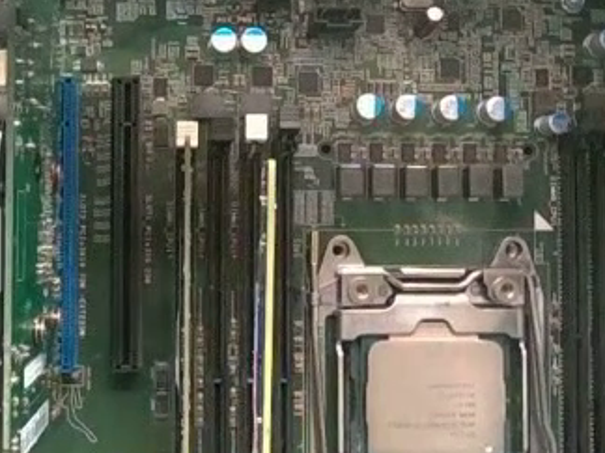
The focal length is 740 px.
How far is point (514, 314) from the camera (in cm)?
23.1
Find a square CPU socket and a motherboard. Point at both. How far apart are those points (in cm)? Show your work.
Square CPU socket: at (434, 388), depth ≈ 22.8 cm
Motherboard: at (131, 220), depth ≈ 22.8 cm
Offset across the image ≈ 10.7 cm
Depth offset = 22.8 - 22.8 = 0.0 cm
Straight-line distance = √(offset across the image² + depth offset²) = √(10.7² + 0.0²) = 10.7 cm
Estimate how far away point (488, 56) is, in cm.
23.9
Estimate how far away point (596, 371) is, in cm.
23.6
